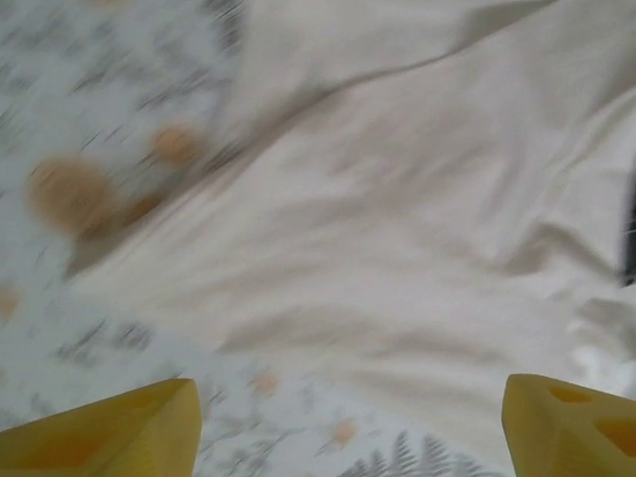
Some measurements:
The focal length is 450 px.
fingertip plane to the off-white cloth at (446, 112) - 5.8 in
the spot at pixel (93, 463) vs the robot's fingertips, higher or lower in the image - lower
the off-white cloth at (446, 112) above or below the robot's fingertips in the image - above
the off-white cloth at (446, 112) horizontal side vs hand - right
